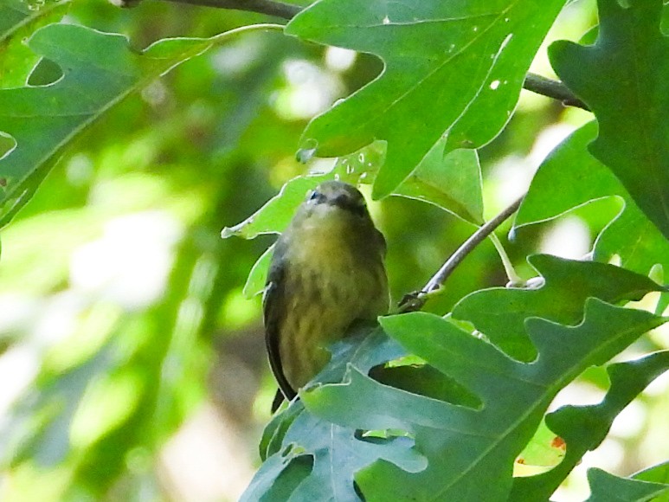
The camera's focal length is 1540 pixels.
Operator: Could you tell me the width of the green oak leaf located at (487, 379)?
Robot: 0.082 meters
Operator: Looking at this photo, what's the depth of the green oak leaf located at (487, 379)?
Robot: 0.659 meters
